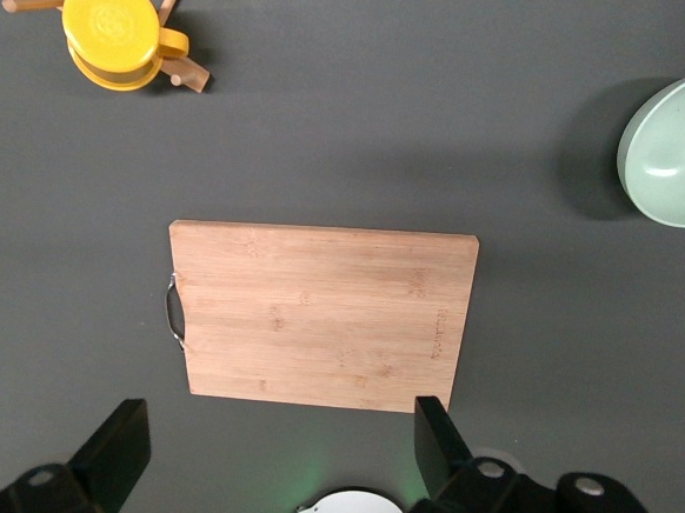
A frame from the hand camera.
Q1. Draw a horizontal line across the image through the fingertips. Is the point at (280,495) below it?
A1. Yes.

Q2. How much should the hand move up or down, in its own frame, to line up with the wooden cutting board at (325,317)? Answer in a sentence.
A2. The up/down move of the end effector in its own frame that lines it up with the wooden cutting board at (325,317) is 0.040 meters down.

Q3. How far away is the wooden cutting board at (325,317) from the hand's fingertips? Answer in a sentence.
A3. The gap from the gripper tips to the wooden cutting board at (325,317) is around 0.358 meters.

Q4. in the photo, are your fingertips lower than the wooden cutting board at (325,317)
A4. Yes.

